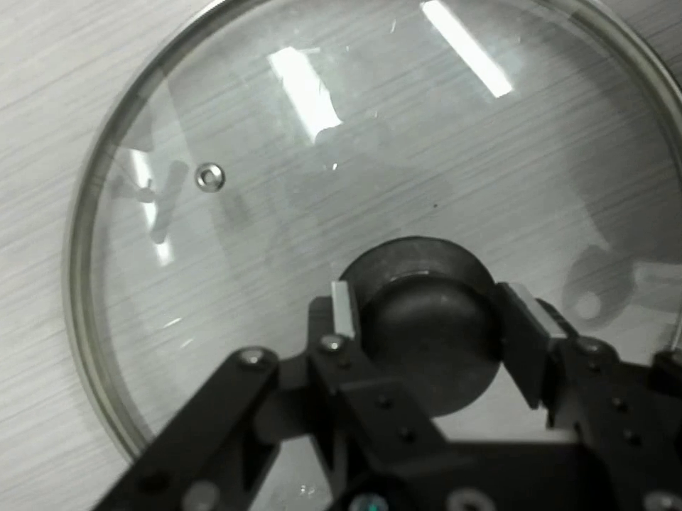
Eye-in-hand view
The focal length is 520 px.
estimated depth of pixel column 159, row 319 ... 23cm.
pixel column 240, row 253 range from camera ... 23cm.
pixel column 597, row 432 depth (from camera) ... 9cm.
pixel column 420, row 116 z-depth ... 21cm.
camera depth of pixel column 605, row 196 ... 22cm.
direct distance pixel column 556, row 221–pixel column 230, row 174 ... 14cm.
